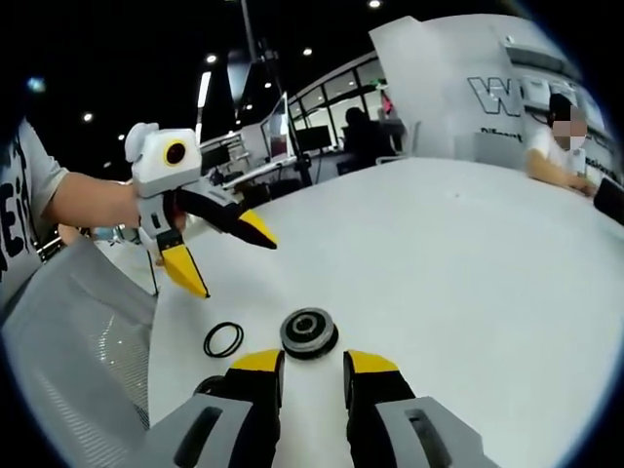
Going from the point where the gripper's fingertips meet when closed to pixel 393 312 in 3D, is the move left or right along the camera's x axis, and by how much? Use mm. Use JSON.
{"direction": "right", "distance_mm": 62}

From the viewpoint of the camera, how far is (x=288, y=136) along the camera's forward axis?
1.880 ft

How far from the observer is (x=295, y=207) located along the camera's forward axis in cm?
47.5

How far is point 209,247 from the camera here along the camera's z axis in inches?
15.58

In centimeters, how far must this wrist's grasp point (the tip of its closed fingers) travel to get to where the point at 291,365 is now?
3.7

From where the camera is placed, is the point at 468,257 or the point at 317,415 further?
the point at 468,257

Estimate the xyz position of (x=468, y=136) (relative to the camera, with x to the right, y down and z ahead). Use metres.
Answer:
(1.235, -0.883, 1.126)

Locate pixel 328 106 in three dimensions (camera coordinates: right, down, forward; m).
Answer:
(0.225, -2.310, 2.819)

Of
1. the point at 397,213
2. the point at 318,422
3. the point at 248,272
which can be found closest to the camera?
the point at 318,422

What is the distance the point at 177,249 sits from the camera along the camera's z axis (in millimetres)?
138

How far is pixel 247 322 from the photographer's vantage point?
18.7 cm

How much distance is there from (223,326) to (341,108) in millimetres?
3362

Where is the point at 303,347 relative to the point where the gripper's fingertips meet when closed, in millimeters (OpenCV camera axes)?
(-12, 9, 7)

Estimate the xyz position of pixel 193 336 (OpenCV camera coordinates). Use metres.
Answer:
(-0.130, 0.097, 0.179)

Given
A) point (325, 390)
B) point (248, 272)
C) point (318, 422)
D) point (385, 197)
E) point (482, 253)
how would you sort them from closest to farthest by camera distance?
1. point (318, 422)
2. point (325, 390)
3. point (482, 253)
4. point (248, 272)
5. point (385, 197)

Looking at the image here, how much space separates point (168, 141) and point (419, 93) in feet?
6.56

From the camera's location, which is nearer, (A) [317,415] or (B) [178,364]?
(A) [317,415]

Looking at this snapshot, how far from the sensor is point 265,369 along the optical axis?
0.263ft

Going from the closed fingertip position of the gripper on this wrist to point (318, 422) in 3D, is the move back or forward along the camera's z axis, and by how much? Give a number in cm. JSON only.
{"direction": "back", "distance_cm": 3.2}

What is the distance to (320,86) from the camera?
2689 mm

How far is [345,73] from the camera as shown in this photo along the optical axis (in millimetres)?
2237

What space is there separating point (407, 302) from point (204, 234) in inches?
19.70

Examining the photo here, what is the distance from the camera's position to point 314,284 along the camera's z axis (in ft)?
0.70

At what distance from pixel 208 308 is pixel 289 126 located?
1.898 feet

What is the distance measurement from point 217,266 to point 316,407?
267 mm

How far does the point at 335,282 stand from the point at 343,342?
0.07 m
